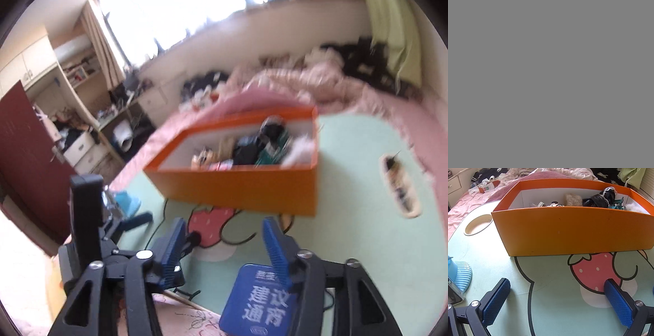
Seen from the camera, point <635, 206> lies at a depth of 16 cm.
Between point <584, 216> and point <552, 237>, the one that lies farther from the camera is point <552, 237>.
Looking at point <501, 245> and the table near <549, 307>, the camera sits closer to the table near <549, 307>.
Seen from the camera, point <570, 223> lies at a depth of 10 cm.
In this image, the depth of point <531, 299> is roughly 11 cm.
